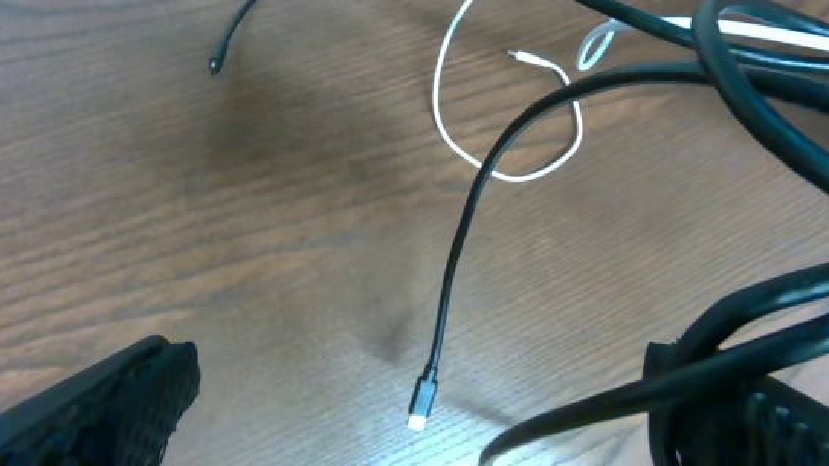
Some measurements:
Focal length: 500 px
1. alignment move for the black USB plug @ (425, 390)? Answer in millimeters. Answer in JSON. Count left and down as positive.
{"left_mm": -1, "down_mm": 161}
